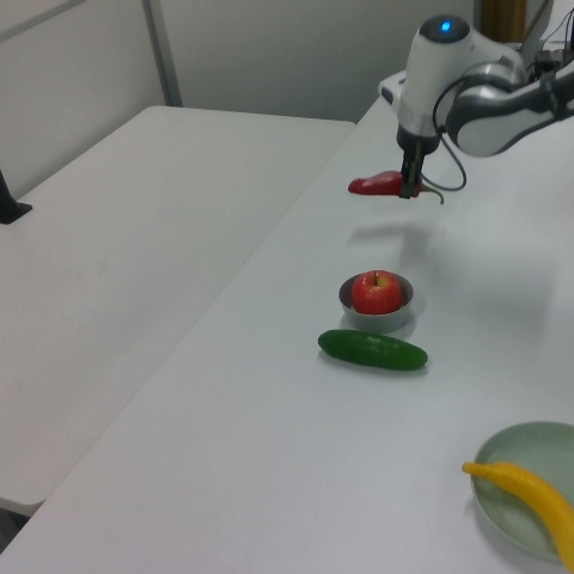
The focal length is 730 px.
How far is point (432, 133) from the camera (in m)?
1.16
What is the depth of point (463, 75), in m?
1.08
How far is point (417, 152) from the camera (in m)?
1.21
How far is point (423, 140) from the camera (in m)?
1.19
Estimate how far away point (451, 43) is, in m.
1.03
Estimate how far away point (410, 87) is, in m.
1.11
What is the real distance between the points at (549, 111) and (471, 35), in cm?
16.5
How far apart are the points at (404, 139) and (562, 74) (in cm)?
30.9
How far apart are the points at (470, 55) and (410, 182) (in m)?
0.25
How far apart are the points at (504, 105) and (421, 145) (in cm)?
22.1
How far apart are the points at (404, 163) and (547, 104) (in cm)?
33.0
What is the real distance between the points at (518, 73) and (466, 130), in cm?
13.0
